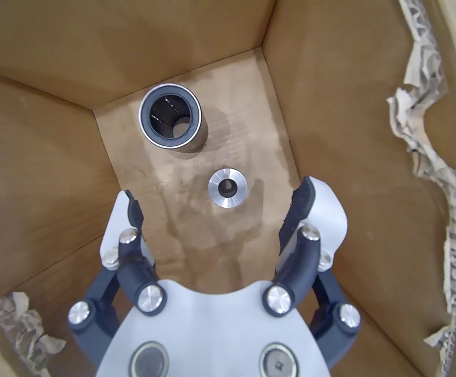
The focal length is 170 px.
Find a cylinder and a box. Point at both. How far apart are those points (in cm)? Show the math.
Cylinder: pixel (195, 118), depth ~ 13.4 cm
Box: pixel (213, 35), depth ~ 15.0 cm
Offset in the image plane ~ 8.5 cm
Depth offset = 15.0 - 13.4 = 1.6 cm
Straight-line distance = sqrt(offset in the image plane**2 + depth offset**2) = sqrt(8.5**2 + 1.6**2) = 8.6 cm
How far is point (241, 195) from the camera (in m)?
0.160
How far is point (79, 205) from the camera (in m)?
0.147
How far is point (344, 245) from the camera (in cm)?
15.0
